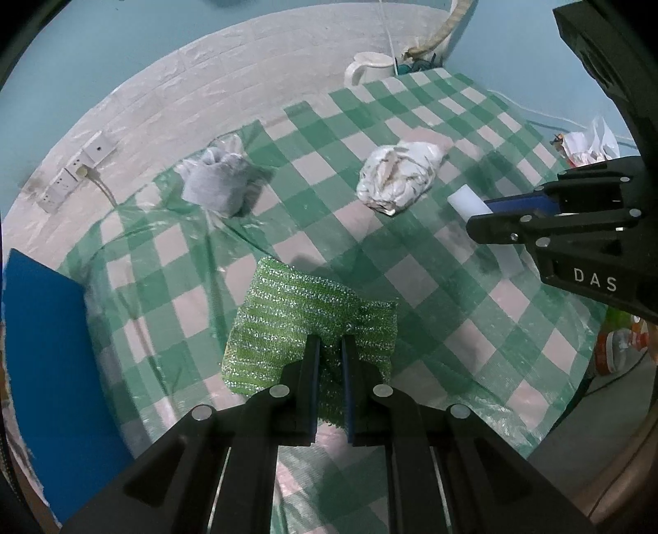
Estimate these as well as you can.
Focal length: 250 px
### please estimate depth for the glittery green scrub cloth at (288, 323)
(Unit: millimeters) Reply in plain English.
Around 127mm.

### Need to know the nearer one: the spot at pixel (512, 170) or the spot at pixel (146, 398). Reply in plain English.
The spot at pixel (146, 398) is nearer the lens.

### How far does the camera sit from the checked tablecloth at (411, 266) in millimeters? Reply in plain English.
About 192mm from the camera.

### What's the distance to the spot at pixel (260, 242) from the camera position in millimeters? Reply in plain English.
It's roughly 198mm from the lens.

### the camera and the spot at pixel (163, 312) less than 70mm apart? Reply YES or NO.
NO.

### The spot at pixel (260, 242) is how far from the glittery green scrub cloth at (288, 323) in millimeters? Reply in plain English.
Looks like 95mm.

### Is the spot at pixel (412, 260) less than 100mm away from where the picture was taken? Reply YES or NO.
NO.

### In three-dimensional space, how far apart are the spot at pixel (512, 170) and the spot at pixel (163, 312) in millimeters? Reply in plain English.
Straight line: 390mm.

